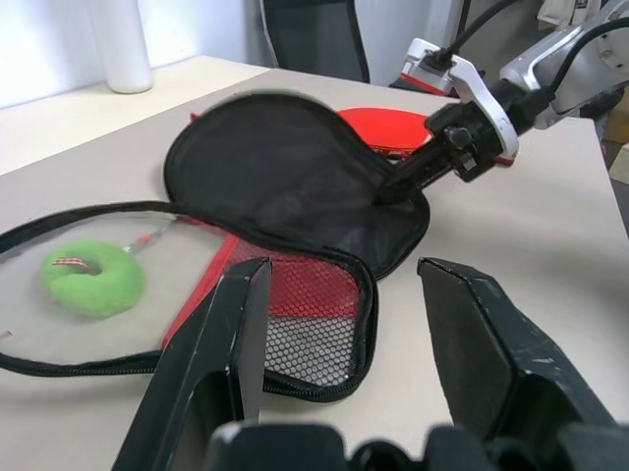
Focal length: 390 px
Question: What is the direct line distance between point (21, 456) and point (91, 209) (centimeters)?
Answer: approx. 20.9 centimeters

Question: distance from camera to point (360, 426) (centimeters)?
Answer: approx. 20.7 centimeters

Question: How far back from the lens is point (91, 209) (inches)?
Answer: approx. 13.4 inches

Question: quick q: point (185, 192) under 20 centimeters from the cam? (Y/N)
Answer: N

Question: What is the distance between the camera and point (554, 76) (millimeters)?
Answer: approx. 282 millimeters

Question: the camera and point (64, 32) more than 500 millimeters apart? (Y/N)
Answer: Y

